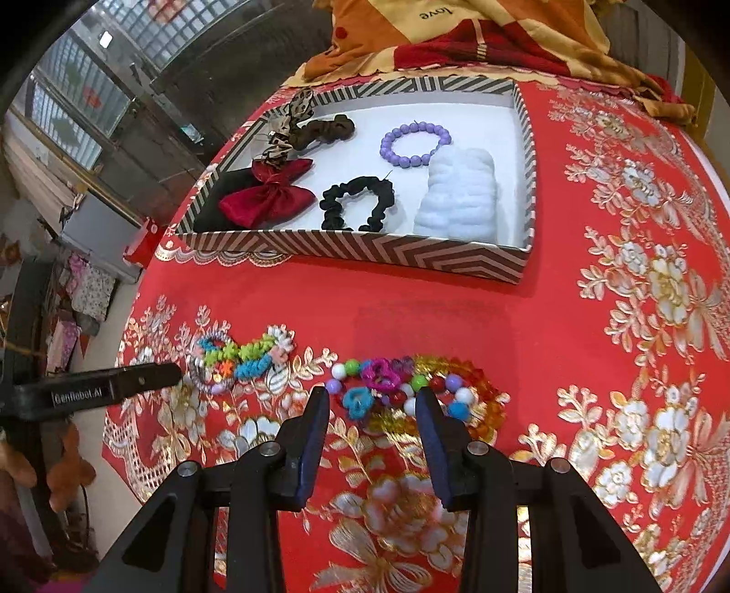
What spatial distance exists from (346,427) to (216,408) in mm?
112

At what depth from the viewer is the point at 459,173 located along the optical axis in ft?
0.46

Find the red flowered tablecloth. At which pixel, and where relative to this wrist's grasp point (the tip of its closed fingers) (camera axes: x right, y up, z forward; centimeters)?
(411, 315), offset (2.5, 4.1, 3.7)

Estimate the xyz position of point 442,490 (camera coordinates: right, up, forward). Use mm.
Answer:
(22, -50, 71)

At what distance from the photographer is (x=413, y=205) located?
191 mm

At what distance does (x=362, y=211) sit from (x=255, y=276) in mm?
104

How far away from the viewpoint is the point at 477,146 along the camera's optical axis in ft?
0.64

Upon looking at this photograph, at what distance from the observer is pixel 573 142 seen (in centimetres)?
17.2

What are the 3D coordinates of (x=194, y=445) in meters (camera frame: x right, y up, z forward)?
(-0.145, -0.102, 0.187)

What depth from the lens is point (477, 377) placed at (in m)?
0.14

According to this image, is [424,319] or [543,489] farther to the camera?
[424,319]

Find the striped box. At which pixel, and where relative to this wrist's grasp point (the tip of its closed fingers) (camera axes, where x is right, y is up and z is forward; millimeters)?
[365,249], offset (-3, 82, 39)

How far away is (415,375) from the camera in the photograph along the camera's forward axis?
5.59 inches

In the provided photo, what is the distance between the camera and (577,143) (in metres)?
0.17

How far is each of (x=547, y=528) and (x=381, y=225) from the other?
0.595 feet

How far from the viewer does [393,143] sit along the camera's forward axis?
22.7 cm

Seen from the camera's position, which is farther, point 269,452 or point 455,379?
point 455,379

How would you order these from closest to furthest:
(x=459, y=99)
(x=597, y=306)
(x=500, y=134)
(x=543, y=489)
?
(x=543, y=489) → (x=597, y=306) → (x=500, y=134) → (x=459, y=99)

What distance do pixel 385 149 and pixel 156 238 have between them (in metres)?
2.44
